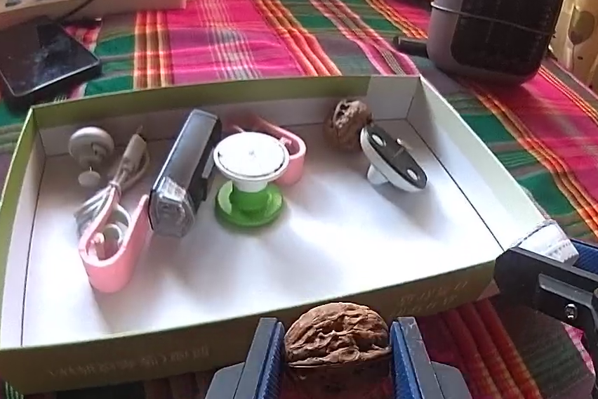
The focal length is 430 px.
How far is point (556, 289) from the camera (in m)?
0.12
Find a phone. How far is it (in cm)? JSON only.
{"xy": [38, 61], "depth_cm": 26.4}
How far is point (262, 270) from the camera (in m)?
0.19
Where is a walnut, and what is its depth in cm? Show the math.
Pixel: (337, 346)
Edges: (285, 353), (388, 341)
Size in pixels = sqrt((388 - 285)^2 + (353 - 341)^2) = 104 px
True size: about 2.8 cm
Depth = focal length * true size / size in pixels = 430 * 2.8 / 104 = 11.6 cm
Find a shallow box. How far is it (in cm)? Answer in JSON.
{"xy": [345, 239], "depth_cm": 20.8}
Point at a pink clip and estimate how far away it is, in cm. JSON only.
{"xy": [111, 264], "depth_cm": 15.3}
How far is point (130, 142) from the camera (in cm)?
20.1
